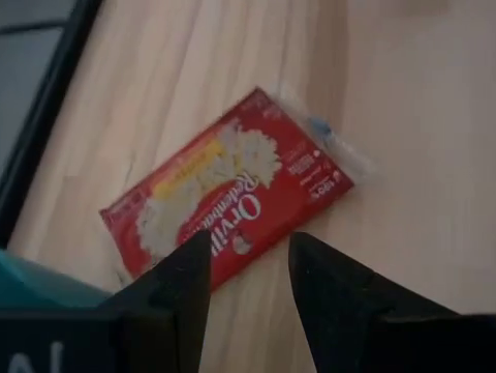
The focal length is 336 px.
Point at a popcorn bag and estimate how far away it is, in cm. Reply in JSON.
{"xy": [233, 202], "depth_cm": 22.7}
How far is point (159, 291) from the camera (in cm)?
6.5
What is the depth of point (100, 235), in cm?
27.2
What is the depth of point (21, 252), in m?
0.29
